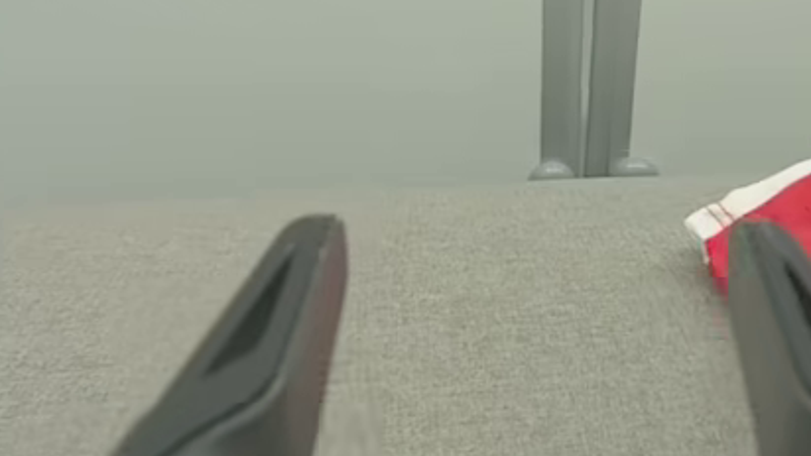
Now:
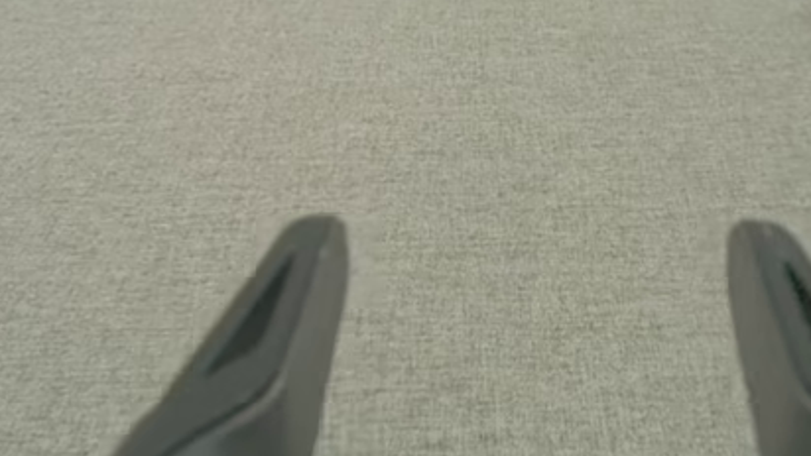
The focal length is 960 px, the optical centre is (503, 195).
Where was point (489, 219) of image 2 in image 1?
out of view
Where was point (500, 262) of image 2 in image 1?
out of view
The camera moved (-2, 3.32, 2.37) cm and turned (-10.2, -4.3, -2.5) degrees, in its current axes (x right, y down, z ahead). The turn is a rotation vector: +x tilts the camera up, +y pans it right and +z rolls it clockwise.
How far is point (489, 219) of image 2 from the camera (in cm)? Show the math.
Match in image 1: out of view, so can't triangulate
Depth ≈ 27.1 cm
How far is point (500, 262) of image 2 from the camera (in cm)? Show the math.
Match in image 1: out of view, so can't triangulate
Depth ≈ 25.6 cm
